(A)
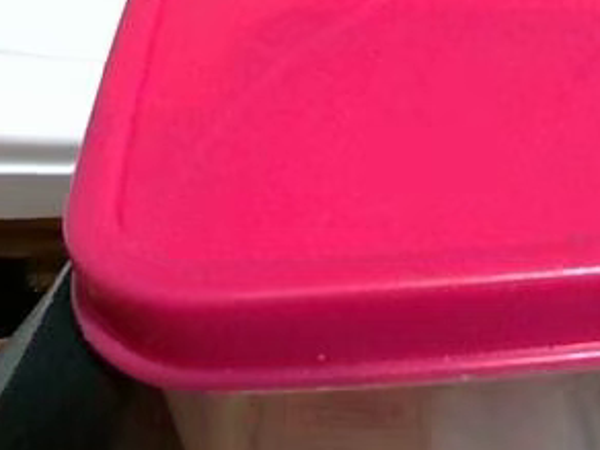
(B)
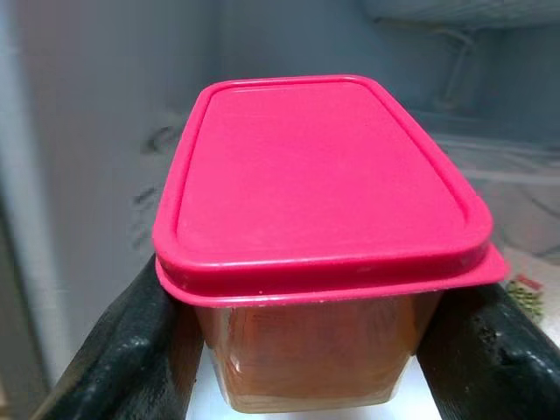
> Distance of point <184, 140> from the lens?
8.6 centimeters
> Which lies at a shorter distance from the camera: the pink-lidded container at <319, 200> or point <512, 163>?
The pink-lidded container at <319, 200>
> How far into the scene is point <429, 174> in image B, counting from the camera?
7.2 centimeters
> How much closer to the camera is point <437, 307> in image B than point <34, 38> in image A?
16.6 centimeters
